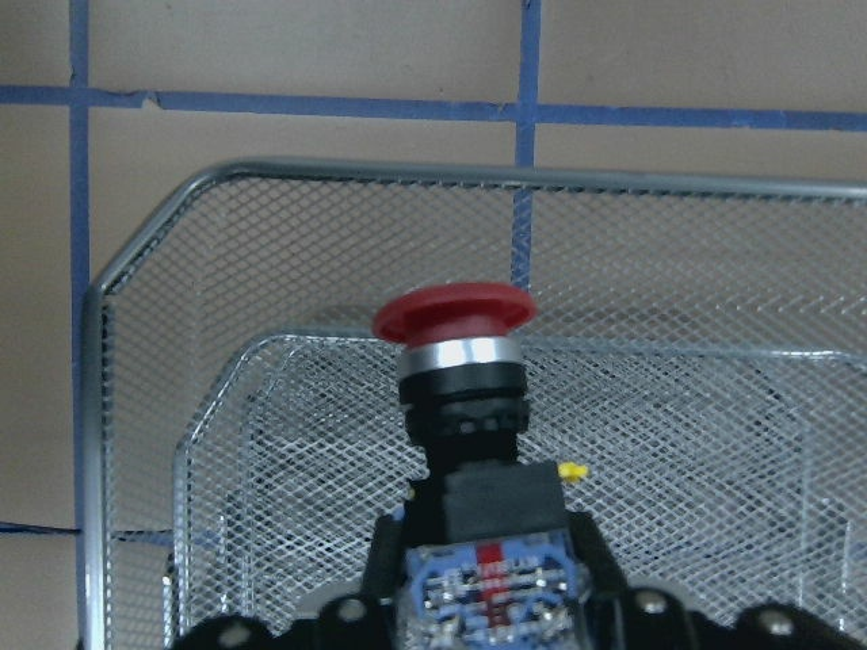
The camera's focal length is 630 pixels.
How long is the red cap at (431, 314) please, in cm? 4.3cm
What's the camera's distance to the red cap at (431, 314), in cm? 16.2cm
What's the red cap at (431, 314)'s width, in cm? 1.4cm
